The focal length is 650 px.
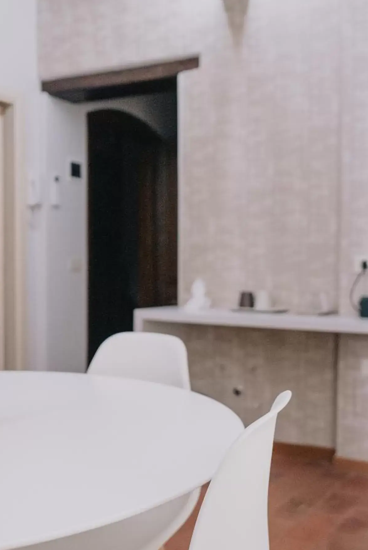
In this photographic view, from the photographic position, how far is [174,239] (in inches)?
248

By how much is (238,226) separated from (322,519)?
70.9 inches

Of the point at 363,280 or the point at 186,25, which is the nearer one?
the point at 363,280

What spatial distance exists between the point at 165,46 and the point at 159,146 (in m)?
2.22

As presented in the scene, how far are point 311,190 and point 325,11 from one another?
38.4 inches

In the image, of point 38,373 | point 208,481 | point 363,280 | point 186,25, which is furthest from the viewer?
point 186,25

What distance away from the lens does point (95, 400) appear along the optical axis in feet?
4.90

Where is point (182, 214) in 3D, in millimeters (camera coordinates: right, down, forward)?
(-6, -383, 4101)

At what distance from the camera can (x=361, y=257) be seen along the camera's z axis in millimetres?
3435

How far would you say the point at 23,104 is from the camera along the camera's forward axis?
181 inches

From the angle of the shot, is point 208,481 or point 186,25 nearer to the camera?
point 208,481

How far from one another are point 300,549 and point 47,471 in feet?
5.87

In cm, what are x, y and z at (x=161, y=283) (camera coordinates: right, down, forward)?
(-22, 9, 641)

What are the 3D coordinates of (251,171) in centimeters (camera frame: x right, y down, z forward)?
(41, -61, 383)

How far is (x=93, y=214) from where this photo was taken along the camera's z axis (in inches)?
226

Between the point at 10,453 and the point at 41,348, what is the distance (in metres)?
3.70

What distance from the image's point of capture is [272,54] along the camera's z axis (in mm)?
3754

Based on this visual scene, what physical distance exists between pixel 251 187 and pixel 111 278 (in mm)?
2634

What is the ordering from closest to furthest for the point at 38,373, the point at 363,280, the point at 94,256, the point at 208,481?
the point at 208,481 → the point at 38,373 → the point at 363,280 → the point at 94,256

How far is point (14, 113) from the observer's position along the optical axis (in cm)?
454

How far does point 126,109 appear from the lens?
565 centimetres

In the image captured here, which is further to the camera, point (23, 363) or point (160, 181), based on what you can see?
point (160, 181)

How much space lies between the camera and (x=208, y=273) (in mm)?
4006
